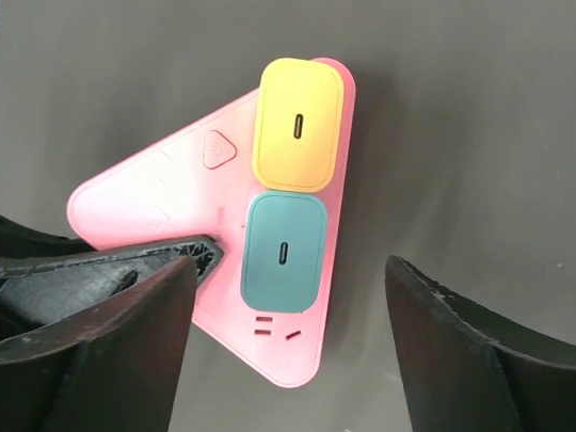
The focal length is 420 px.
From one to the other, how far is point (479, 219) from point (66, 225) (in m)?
0.293

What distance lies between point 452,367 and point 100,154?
0.280 metres

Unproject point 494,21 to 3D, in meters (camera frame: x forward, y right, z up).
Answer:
(0.168, 0.086, 0.081)

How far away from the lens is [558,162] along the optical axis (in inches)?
6.33

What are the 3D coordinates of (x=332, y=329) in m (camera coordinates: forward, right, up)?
(0.217, 0.023, -0.059)

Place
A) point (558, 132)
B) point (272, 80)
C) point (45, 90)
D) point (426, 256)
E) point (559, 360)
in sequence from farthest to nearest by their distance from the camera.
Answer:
point (45, 90), point (426, 256), point (558, 132), point (272, 80), point (559, 360)

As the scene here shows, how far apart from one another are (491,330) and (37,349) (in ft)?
0.275

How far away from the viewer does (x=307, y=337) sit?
0.623ft

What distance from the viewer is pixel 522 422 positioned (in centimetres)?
6.1

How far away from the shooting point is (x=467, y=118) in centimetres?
17.6

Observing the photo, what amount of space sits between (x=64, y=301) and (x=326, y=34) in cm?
16.9

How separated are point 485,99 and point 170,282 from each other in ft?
0.475

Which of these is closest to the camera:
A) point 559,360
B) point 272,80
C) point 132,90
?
point 559,360

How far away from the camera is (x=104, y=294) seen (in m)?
0.172

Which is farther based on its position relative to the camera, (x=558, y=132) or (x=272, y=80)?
(x=558, y=132)

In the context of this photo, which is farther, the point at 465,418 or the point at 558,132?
the point at 558,132

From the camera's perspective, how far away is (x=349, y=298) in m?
0.211

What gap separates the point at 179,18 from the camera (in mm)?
252

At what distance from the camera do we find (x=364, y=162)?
20.1 centimetres

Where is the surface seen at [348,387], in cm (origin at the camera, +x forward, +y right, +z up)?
(21.5, 3.1, -8.8)

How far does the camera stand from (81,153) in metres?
0.310

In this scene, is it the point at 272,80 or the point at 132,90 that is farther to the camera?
the point at 132,90

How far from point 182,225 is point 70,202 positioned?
4.7cm
